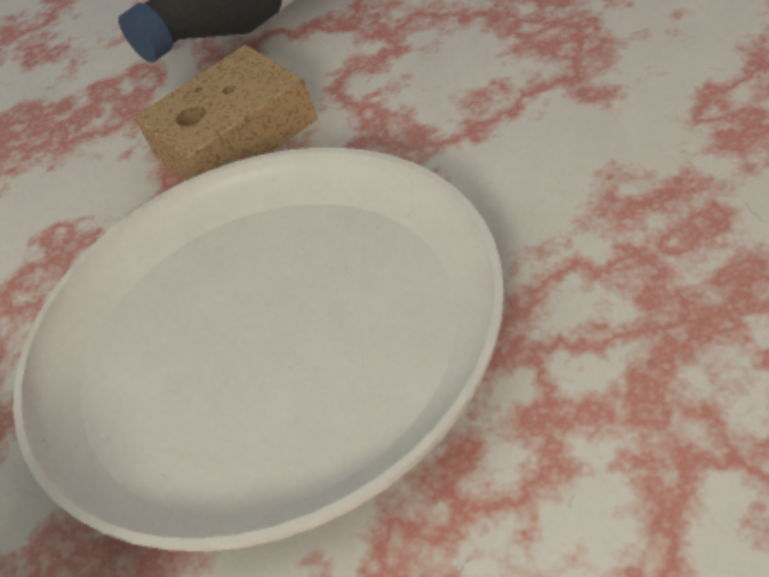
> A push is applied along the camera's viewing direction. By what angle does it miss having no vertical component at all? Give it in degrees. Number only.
46
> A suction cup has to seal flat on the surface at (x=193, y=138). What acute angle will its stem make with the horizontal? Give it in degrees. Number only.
90
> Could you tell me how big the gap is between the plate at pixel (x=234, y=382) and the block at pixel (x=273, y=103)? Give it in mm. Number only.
11
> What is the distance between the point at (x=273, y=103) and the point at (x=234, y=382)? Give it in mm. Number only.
159
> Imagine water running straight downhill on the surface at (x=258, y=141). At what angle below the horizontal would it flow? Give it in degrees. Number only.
90
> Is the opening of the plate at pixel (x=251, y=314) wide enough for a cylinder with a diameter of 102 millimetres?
Yep
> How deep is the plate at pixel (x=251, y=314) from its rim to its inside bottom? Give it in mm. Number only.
16
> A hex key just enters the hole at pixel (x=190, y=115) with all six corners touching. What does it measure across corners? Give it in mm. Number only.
16
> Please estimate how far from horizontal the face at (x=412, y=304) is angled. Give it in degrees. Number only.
0
